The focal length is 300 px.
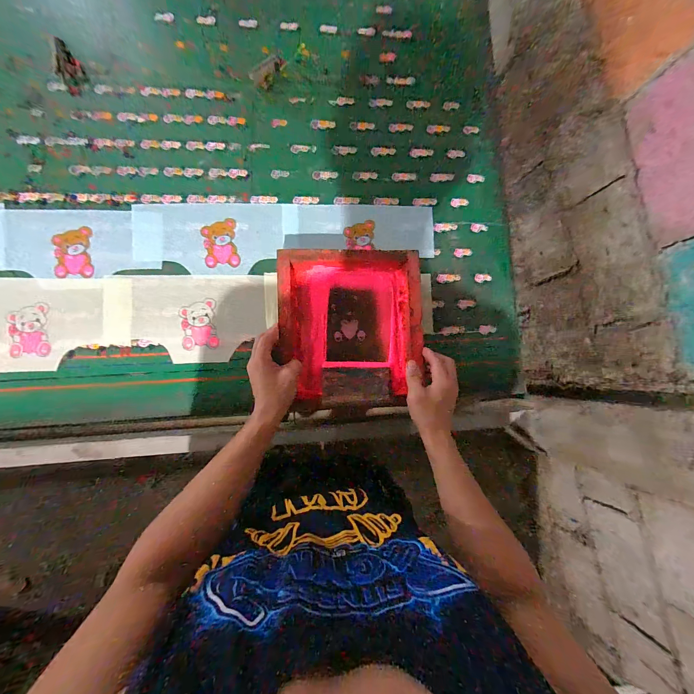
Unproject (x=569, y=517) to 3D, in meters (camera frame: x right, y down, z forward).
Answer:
(0.898, 0.686, 1.199)

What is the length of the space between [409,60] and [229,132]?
0.393 meters

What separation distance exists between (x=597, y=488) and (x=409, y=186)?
1.249 meters

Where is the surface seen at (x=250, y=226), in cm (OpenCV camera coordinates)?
(-17.6, -21.8, 54.0)

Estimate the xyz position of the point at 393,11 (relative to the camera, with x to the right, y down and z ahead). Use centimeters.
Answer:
(9.2, -66.6, 59.2)

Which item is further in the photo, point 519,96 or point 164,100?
point 519,96

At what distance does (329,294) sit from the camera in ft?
1.720

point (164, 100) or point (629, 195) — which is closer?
point (164, 100)

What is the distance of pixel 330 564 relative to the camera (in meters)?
0.314

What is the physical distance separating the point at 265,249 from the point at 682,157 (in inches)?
37.97

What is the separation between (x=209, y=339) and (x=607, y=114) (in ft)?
3.859

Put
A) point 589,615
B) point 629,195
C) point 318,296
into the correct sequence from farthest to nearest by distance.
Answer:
point 589,615 → point 629,195 → point 318,296

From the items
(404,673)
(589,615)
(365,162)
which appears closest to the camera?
(404,673)

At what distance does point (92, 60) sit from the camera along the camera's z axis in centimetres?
52.6

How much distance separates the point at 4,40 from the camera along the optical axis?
497 mm

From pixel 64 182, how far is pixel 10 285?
7.63 inches

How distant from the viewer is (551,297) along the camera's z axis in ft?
3.673

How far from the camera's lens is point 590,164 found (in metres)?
0.885

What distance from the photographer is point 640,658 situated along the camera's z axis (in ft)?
3.211

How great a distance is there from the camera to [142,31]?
538mm

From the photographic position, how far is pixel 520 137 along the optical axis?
1067 millimetres

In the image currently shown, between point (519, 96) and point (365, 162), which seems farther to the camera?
point (519, 96)

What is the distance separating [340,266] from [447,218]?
24.5 centimetres
